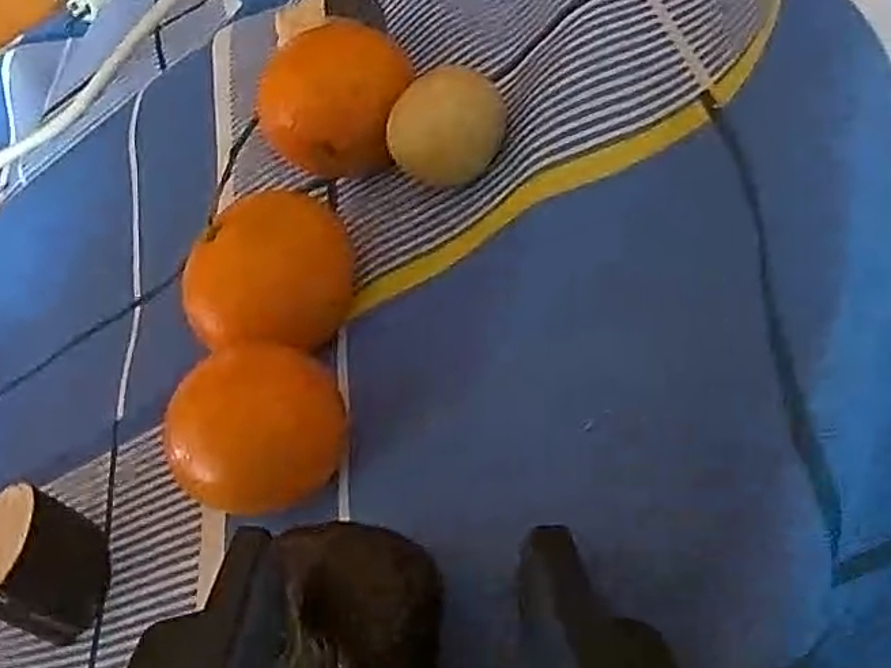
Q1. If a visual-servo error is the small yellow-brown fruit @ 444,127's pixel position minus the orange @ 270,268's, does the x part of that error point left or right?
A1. right

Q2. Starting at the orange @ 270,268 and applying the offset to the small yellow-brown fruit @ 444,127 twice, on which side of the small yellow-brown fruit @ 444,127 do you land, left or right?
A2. right

